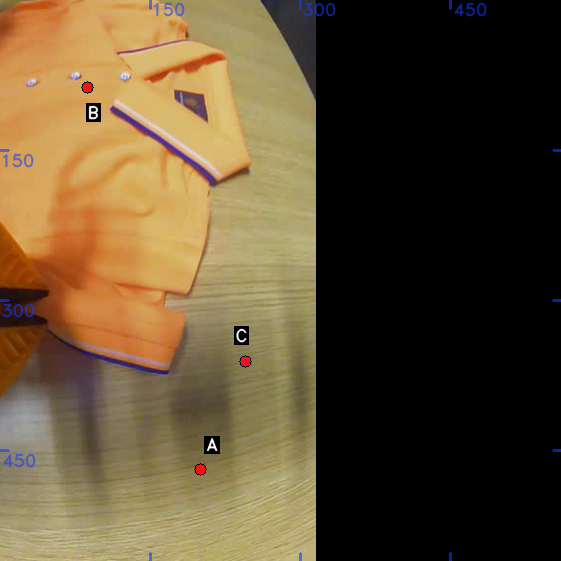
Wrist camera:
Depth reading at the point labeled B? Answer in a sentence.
The camera is separated from the point labeled B by 21 centimetres.

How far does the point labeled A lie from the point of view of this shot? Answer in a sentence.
The photo places the point labeled A at a depth of 17 centimetres.

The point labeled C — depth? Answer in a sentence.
The photo places the point labeled C at a depth of 20 centimetres.

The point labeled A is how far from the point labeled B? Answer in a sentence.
The real-world distance between the point labeled B and the point labeled A is approximately 29 centimetres.

